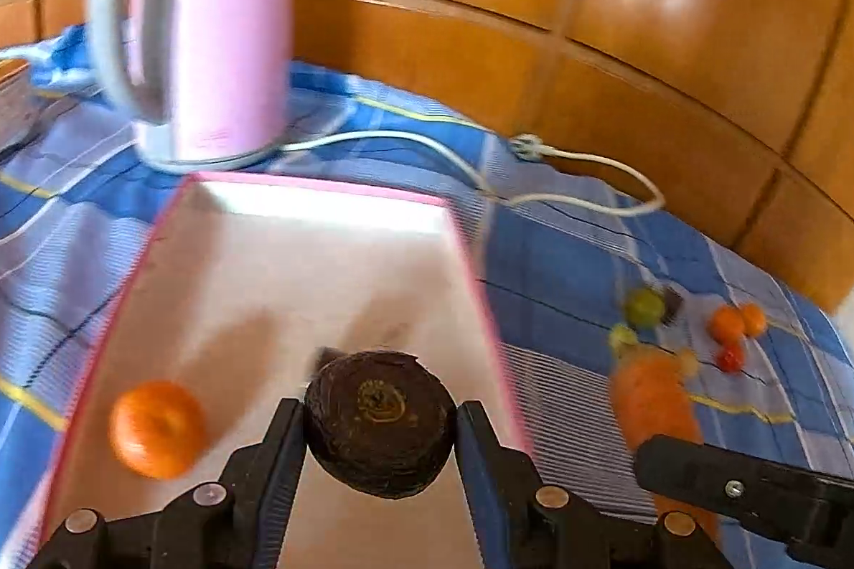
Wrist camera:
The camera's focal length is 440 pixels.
If a robot misplaced the orange at (157, 434) onto the dark round beet's location, which direction in the image fixes it, left or right?
A) right
B) left
B
Would a gripper nudging the blue checked cloth at (6, 275) straight to the image's closest side edge push it left or right?
A) left
B) right
A
If I stand where the camera is, which way do I move my hand to go from the dark round beet to the orange at (157, 434), right or left?
A) left
B) right
A
